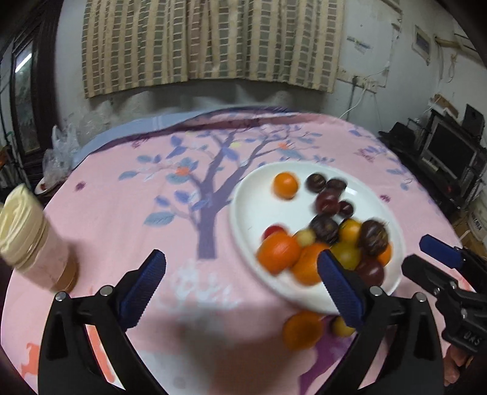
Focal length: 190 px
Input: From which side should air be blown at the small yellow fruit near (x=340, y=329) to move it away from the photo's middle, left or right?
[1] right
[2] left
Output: 2
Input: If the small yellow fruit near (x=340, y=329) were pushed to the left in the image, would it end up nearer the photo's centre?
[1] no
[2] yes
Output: 2
